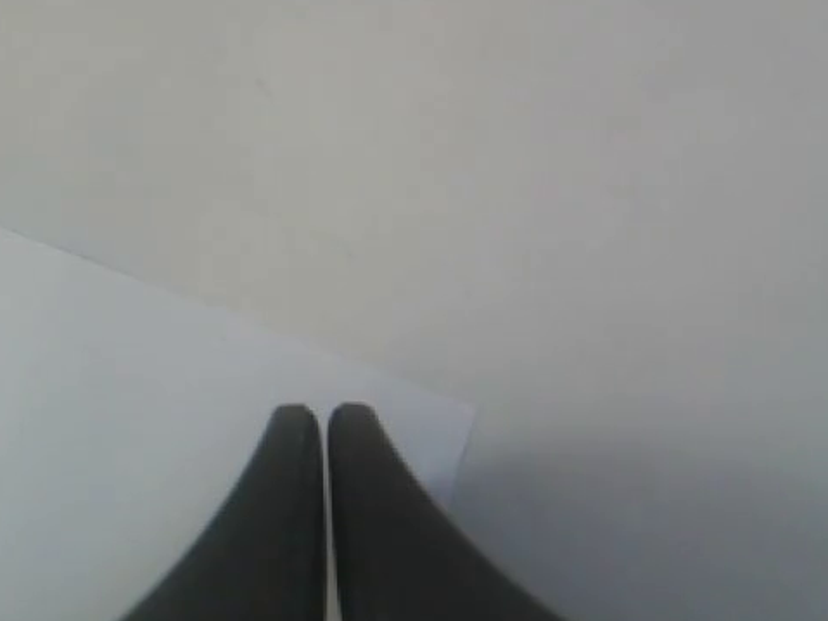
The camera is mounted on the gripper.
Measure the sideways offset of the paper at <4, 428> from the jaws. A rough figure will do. Taken left-right from the claw, the paper at <4, 428> is located 0.06 m to the left.
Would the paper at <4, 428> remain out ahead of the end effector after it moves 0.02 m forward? yes
